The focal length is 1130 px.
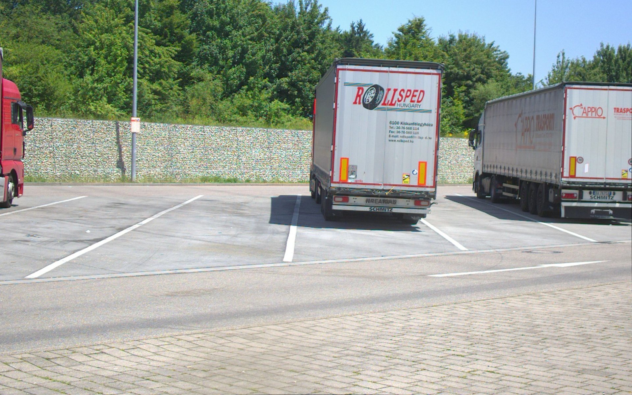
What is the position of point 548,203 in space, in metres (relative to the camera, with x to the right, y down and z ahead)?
(7.32, 0.32, 35.21)

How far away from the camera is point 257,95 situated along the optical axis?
5711 cm

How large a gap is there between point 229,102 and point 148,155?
774 cm

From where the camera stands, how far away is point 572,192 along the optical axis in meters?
32.1

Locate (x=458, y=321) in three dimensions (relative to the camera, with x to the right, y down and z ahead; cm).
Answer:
(135, 119, 1052)

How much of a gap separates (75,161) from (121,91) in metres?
5.97

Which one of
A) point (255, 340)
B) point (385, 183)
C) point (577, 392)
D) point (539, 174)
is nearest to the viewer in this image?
point (577, 392)

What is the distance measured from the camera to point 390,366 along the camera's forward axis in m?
8.17

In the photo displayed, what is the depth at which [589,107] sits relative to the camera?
31.9m

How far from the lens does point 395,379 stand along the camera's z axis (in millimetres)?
7647

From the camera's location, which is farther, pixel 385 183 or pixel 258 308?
pixel 385 183

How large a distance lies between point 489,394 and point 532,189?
102ft

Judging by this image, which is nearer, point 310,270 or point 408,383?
point 408,383

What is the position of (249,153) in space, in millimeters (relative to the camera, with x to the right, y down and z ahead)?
(-3066, -1876, 53177)

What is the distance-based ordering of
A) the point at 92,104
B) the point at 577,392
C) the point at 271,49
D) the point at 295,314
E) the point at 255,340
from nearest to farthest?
1. the point at 577,392
2. the point at 255,340
3. the point at 295,314
4. the point at 92,104
5. the point at 271,49

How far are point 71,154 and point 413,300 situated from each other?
35022mm

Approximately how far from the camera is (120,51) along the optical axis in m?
51.3

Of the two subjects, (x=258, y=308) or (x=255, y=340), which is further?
(x=258, y=308)

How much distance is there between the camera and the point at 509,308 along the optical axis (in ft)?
37.7

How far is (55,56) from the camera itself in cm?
4954

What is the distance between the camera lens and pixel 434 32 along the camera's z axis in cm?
7002

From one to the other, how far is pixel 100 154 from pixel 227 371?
40575 mm

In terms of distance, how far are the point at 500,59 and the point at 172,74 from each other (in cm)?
2563
